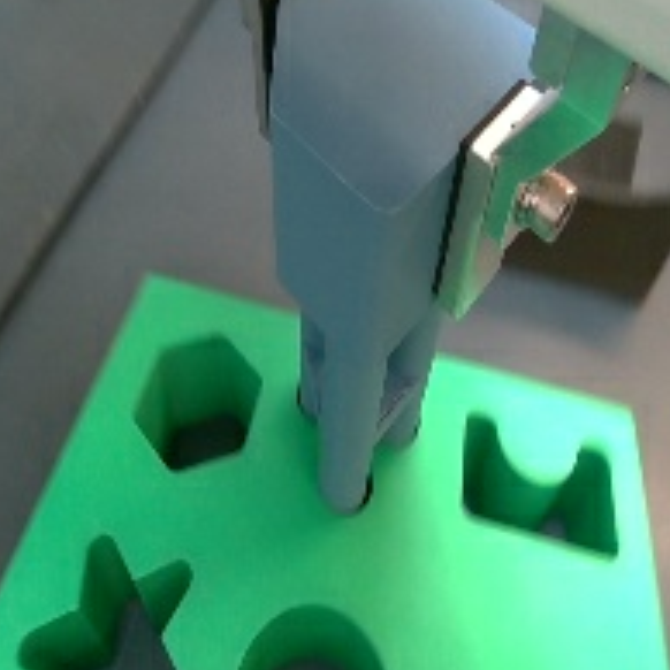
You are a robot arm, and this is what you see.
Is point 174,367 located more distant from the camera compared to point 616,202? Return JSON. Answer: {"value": false}
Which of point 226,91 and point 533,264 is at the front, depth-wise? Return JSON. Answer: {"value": "point 533,264"}
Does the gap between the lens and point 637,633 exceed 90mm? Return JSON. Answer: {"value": true}
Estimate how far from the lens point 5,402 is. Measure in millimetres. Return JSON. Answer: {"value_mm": 281}
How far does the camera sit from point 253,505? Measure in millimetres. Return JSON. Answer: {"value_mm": 211}
